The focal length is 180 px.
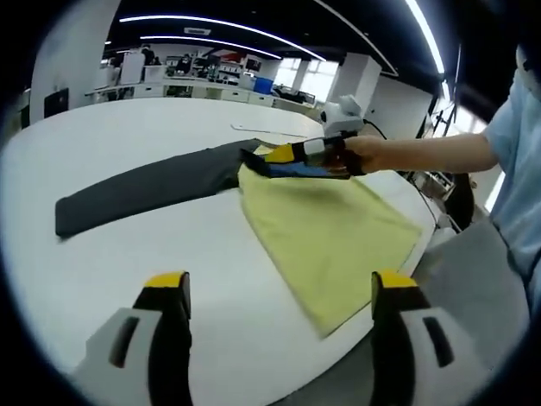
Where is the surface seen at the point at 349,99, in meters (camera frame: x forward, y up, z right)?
(0.252, 0.175, 0.132)

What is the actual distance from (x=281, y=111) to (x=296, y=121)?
273 mm

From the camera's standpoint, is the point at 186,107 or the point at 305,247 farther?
the point at 186,107

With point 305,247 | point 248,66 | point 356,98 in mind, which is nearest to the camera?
point 305,247

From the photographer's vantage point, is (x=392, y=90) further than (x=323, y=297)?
Yes

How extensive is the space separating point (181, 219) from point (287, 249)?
0.426 ft

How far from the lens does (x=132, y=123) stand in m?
0.395

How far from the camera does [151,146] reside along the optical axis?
1.021 ft

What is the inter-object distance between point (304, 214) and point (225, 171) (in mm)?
149

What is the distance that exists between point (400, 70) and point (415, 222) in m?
5.039

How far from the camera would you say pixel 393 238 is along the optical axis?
0.915 feet

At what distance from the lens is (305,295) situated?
0.163 m

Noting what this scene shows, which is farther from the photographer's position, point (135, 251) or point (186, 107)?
point (186, 107)

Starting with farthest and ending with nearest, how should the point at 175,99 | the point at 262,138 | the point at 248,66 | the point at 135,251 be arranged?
the point at 248,66 > the point at 175,99 > the point at 262,138 > the point at 135,251

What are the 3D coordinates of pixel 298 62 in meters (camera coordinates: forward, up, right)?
(5.193, 5.165, 0.987)

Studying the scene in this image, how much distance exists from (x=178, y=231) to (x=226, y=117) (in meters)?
0.548

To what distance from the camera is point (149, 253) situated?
14.8 centimetres

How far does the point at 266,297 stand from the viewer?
6.01 inches

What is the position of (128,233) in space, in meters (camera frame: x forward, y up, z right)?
(0.154, -0.035, -0.157)

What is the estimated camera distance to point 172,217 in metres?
0.195

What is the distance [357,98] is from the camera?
11.176 ft

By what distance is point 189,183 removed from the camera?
9.86 inches

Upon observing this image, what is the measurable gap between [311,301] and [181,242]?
0.477 feet
